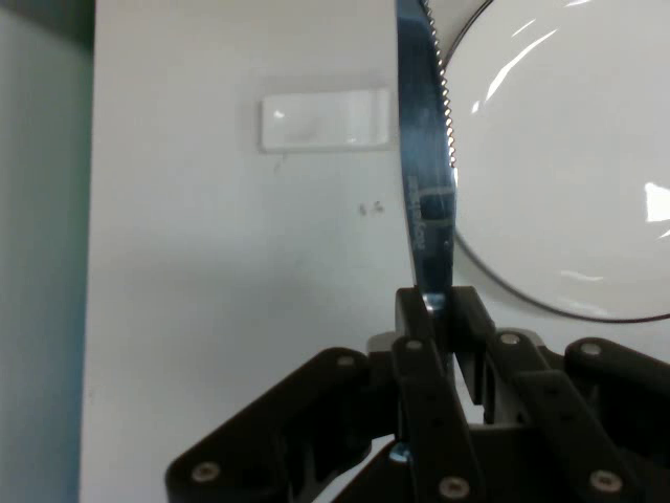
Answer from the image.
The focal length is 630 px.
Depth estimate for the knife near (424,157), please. about 18.3 cm
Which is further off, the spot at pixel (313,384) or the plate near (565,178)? the plate near (565,178)
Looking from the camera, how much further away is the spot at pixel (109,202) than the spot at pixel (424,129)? about 22.4 cm
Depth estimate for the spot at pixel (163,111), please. about 39.7 cm
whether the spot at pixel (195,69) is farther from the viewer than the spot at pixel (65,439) nope
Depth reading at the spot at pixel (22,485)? about 49.1 cm
